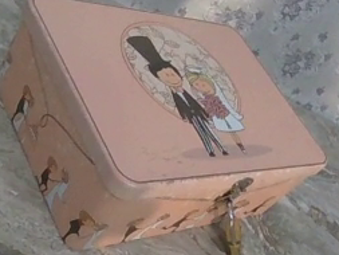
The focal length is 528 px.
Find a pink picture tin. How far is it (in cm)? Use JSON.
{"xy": [153, 120], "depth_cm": 37.3}
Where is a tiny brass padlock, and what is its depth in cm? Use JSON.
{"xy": [232, 232], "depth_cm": 43.4}
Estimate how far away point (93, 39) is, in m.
0.395
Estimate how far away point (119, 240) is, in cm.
40.0
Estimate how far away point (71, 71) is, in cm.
35.8
